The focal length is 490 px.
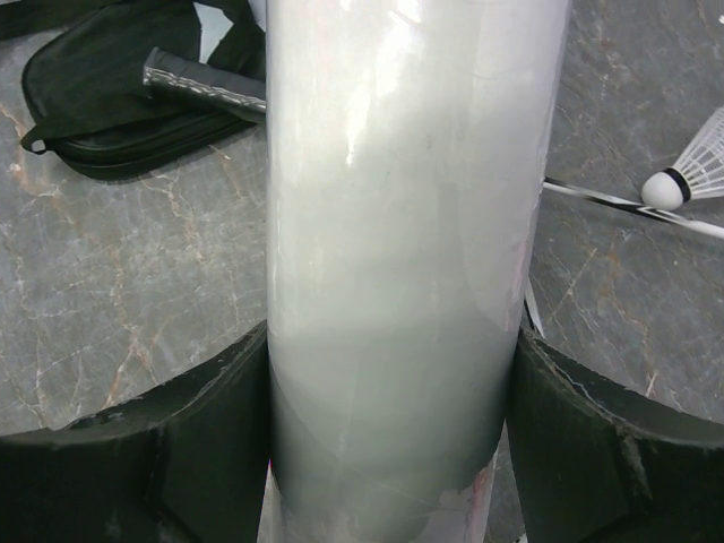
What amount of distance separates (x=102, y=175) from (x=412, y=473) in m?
0.28

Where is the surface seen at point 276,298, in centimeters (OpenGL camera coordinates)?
(-1.8, -0.6, -10.9)

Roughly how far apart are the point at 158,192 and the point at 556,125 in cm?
26.9

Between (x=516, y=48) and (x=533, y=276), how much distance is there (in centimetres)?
24.7

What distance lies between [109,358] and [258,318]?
0.09m

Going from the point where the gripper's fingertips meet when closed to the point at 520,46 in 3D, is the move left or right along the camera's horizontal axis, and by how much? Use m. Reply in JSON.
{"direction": "right", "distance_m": 0.019}

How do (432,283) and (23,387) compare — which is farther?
(23,387)

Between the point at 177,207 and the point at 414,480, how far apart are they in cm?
26.0

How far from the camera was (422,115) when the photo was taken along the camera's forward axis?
8.4 cm

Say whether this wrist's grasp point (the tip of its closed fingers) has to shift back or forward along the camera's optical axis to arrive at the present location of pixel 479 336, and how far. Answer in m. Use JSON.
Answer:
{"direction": "back", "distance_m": 0.049}

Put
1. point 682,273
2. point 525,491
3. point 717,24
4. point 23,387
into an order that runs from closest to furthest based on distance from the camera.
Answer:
point 525,491, point 23,387, point 682,273, point 717,24

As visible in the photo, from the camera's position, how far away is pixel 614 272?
315mm

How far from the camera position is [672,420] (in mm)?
71

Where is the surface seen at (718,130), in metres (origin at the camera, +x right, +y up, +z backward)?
(0.227, 0.090, -0.293)

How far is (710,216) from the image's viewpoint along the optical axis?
323 millimetres

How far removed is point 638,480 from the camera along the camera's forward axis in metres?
0.06

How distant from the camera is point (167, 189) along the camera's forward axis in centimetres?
31.7

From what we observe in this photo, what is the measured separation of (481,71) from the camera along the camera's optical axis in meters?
0.08

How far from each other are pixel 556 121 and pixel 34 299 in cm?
35.3

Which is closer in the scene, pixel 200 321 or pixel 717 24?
pixel 200 321

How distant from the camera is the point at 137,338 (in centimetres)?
30.0

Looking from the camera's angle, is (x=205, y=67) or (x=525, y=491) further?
(x=205, y=67)

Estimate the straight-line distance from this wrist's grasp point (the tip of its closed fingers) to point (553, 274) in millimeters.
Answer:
202

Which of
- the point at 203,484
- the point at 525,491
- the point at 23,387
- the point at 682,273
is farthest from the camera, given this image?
the point at 682,273

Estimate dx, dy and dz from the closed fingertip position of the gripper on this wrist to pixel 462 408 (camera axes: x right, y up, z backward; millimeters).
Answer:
(12, -12, 45)

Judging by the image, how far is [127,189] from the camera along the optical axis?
317 millimetres

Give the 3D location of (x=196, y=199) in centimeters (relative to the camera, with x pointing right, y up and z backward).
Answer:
(-10.4, 4.5, -31.6)
